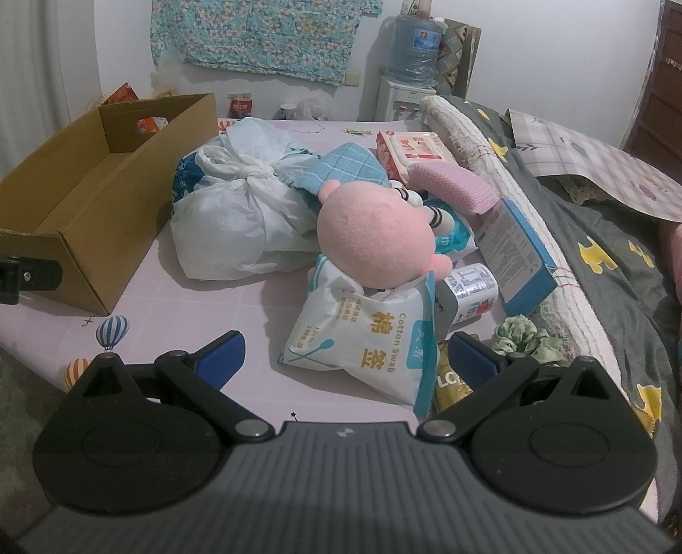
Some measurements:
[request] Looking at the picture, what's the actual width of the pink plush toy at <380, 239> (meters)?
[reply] 0.096 meters
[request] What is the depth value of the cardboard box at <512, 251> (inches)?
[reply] 12.5 inches
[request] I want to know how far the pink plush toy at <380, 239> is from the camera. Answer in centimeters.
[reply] 24.0 centimeters
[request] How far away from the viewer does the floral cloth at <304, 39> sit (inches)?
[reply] 57.8 inches
